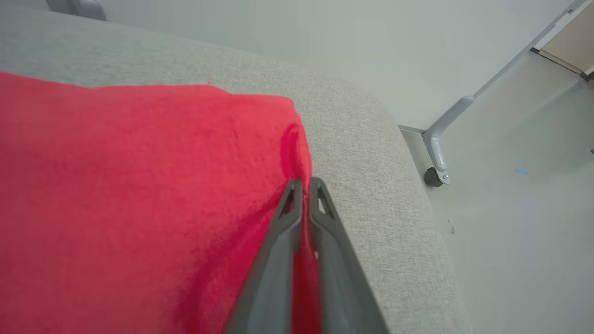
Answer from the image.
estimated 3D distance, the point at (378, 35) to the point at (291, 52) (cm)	20.1
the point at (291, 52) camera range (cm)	53.6
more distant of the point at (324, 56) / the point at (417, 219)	point at (324, 56)
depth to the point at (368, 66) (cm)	58.3
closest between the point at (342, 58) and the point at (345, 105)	point at (345, 105)
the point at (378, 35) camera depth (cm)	51.9
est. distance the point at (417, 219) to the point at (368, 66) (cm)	47.9
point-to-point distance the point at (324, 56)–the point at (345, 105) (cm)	33.1
